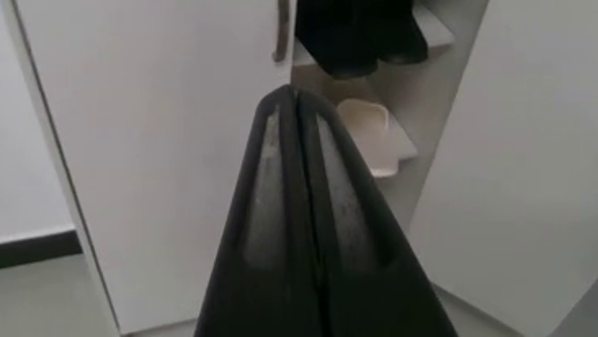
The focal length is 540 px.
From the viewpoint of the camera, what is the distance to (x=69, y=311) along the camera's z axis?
1049mm

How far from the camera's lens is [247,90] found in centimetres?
57.9

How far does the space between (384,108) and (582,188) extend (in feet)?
1.02

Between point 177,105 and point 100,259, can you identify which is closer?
point 177,105

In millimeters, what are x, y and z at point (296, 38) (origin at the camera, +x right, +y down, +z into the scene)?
(-5, -172, 703)

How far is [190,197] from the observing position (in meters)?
0.67

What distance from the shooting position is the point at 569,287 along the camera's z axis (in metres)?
0.82

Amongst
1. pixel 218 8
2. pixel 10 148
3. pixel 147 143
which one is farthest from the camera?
pixel 10 148

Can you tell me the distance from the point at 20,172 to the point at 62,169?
456 millimetres

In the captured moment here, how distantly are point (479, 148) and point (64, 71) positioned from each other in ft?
1.79

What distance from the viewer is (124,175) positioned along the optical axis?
0.60 metres

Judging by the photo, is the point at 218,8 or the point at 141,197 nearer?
the point at 218,8

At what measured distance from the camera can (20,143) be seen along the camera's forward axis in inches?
35.03

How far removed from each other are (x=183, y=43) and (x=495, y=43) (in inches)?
14.79

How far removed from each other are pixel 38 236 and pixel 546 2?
0.98 meters

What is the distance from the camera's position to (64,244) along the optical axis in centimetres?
109.5

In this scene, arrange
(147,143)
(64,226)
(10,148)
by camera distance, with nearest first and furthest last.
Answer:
(147,143)
(10,148)
(64,226)

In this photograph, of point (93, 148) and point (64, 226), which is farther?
point (64, 226)

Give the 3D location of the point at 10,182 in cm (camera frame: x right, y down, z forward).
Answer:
(-53.0, 2.6, 94.5)

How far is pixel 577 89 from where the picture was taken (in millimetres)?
640

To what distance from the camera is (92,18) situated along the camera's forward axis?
45.2cm

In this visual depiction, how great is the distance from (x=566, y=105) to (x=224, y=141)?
1.327 feet

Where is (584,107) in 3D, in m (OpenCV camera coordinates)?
(0.328, -0.072, 0.647)
